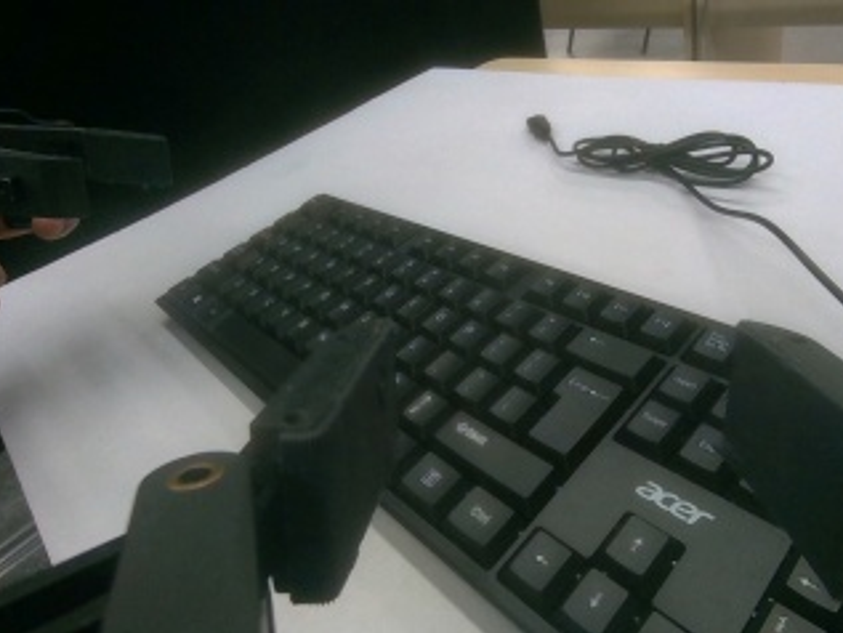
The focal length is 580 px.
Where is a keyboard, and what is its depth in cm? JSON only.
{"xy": [567, 488], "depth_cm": 17.9}
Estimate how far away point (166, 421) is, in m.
0.28
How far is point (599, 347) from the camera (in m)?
0.22
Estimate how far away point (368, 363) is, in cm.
8.8
